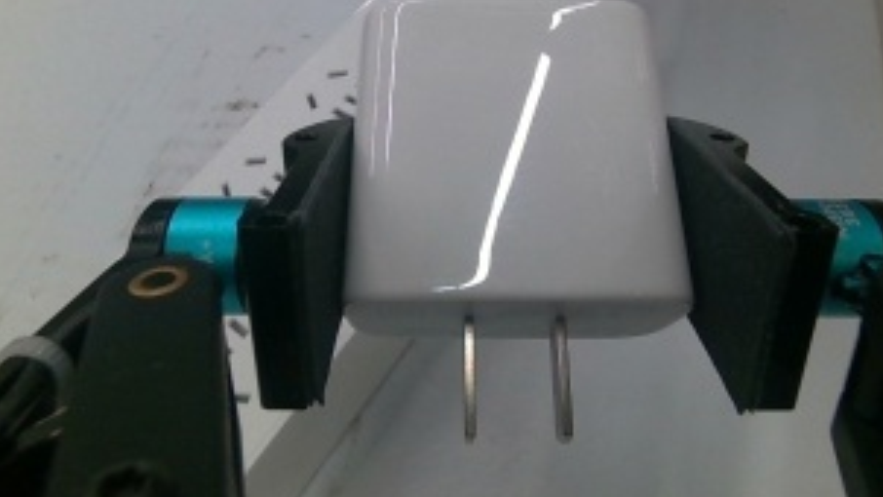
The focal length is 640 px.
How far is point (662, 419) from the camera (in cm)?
16.2
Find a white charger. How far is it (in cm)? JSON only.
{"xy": [516, 229], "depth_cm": 7.6}
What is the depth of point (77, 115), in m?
0.298
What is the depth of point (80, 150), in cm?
28.3
